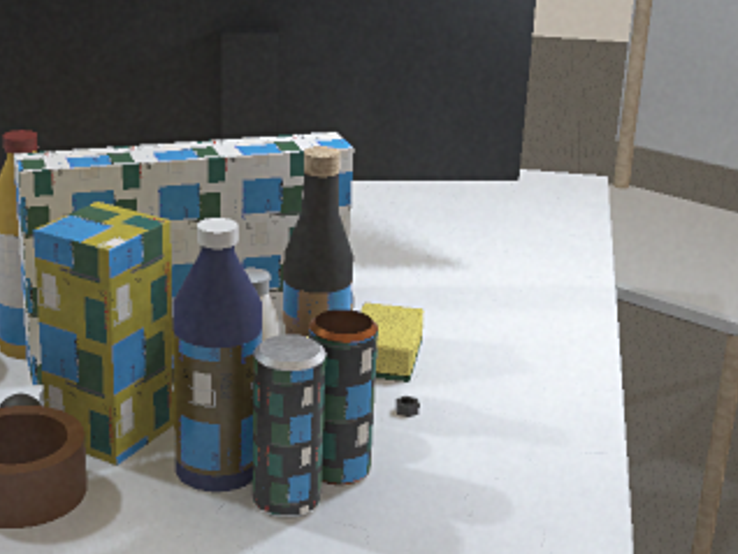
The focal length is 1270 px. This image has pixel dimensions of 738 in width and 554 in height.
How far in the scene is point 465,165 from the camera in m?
1.34

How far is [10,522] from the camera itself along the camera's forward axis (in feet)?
3.07

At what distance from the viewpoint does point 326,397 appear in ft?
3.23

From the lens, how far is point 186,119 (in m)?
1.28

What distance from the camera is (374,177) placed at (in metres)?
1.33

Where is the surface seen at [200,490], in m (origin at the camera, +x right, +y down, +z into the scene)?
(-0.133, 0.168, 1.000)

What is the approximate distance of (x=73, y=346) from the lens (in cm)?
100.2

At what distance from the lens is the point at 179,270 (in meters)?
1.14

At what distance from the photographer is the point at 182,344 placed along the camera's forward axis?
958mm

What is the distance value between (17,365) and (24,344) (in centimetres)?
2.0

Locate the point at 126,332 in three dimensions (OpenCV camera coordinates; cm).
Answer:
(-19.1, 4.4, 99.3)

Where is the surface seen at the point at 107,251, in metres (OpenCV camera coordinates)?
(-0.197, -0.019, 0.949)

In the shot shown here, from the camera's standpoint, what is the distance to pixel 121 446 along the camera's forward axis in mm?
1023
